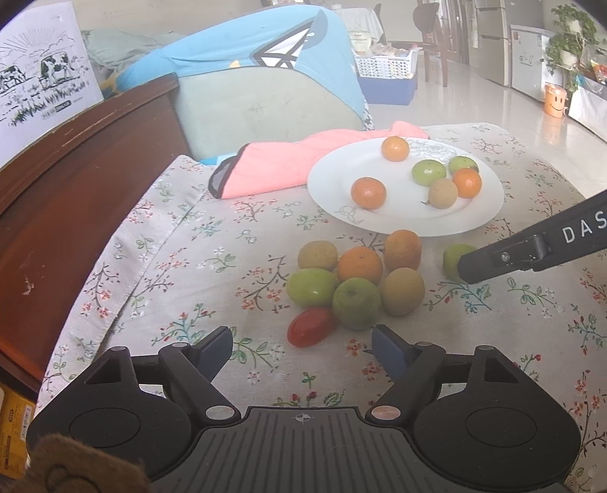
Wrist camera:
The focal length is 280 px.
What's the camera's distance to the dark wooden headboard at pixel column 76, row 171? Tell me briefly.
21.5 cm.
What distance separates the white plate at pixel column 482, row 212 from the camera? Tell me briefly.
Around 20.8 cm.
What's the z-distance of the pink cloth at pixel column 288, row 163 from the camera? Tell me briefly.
About 32.2 cm from the camera.
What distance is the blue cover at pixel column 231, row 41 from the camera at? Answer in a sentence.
It's about 33.6 cm away.
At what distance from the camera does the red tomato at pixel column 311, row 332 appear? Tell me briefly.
About 16.3 cm.
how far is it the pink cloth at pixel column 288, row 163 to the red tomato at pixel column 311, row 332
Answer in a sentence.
I'd say 22.5 cm.
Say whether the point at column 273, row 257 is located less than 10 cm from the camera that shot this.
no
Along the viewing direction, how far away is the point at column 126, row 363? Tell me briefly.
Maybe 7.7 cm.
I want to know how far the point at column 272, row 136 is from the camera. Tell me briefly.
Maybe 45.6 cm.
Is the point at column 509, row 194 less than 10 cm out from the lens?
no
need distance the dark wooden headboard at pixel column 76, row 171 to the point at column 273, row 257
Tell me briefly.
Roughly 23.4 cm in a straight line.
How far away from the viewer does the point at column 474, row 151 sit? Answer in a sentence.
The camera is 31.9 cm from the point at column 474, row 151.
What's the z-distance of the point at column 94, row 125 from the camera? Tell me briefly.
Estimated at 22.0 cm.
